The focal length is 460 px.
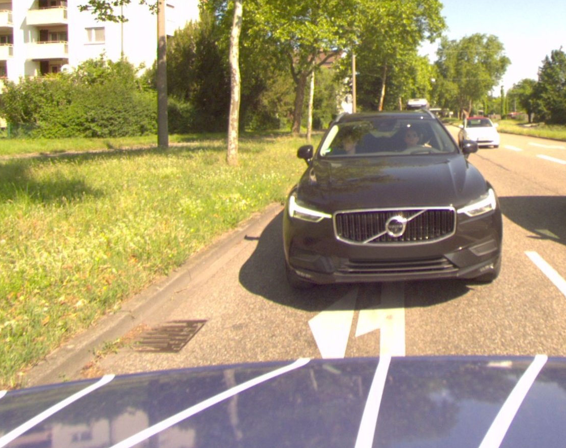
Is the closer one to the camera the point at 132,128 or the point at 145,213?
the point at 145,213

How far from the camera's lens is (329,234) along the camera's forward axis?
11.7 feet

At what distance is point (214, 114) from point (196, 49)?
5.63 m

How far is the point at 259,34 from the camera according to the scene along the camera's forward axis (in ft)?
80.5

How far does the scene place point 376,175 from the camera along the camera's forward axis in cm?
446

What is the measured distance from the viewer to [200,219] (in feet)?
25.5

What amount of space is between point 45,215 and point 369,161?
4.86m

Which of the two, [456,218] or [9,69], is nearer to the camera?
[456,218]

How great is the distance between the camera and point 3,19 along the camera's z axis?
40.9 m

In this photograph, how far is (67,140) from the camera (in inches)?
1106

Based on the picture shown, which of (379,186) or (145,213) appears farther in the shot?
(145,213)

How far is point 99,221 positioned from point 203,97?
1210 inches

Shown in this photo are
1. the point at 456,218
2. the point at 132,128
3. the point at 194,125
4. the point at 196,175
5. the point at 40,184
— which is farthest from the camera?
the point at 194,125

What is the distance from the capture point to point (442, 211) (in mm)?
3493

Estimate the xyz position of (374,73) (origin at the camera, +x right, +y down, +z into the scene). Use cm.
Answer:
(956, -1543, 4548)

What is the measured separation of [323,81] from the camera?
240 ft

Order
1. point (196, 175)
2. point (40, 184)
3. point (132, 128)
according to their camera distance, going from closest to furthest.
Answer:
point (40, 184) < point (196, 175) < point (132, 128)

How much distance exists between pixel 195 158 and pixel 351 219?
13952mm

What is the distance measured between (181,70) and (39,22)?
12182 mm

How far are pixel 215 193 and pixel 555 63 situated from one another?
2945 inches

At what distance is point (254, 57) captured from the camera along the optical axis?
26.7 meters

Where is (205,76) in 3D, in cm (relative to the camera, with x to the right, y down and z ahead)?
(-573, -1147, 3650)

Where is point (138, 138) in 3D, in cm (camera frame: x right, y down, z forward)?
(-819, -522, 2949)
